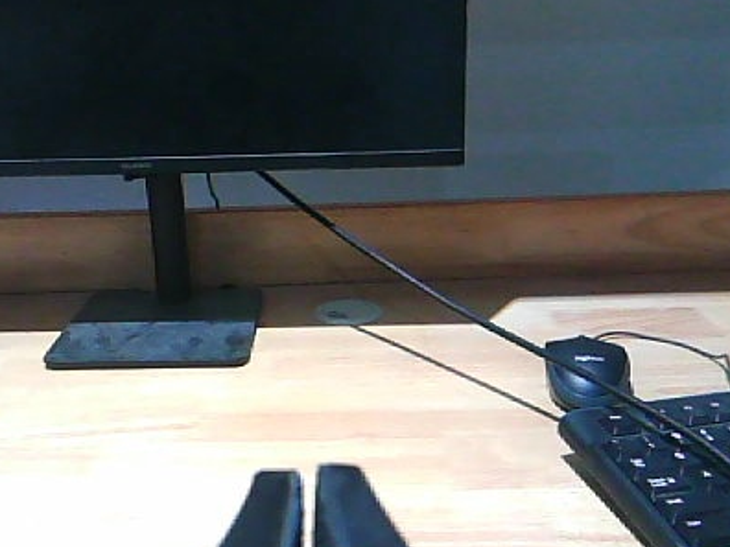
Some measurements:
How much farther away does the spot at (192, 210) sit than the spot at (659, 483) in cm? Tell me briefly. Depth difference is 37.8 centimeters.
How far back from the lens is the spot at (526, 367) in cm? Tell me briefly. Roughly 75.2 centimeters from the viewpoint.
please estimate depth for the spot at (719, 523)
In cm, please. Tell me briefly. Estimated at 49.8 centimeters.
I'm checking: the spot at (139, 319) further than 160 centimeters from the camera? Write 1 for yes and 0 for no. 0
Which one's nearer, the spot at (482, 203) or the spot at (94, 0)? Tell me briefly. That's the spot at (94, 0).
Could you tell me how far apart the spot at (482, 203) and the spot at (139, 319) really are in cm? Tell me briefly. 36.4 centimeters
